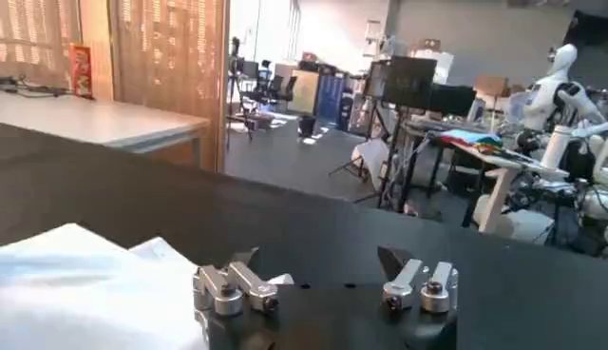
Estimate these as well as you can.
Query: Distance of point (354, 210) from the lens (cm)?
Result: roughly 62.0 cm
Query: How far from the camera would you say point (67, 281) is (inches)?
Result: roughly 12.0 in
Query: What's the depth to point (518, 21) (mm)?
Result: roughly 6401 mm
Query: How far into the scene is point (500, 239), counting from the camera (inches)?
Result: roughly 23.6 in
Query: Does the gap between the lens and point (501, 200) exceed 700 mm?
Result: yes
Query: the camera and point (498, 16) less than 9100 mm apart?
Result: yes
